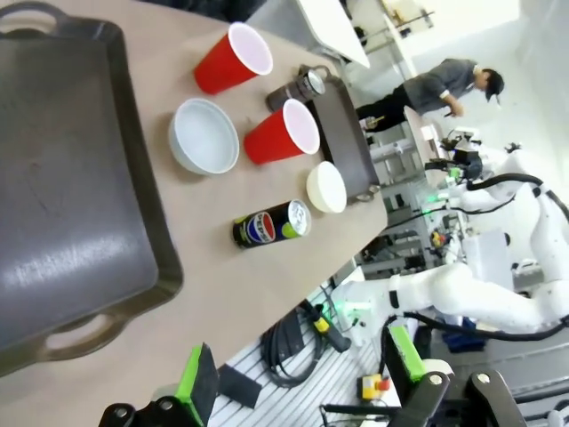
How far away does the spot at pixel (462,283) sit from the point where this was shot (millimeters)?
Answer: 792 mm
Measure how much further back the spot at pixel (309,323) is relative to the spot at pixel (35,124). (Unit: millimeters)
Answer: 577 mm
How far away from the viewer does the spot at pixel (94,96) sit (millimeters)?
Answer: 354 mm
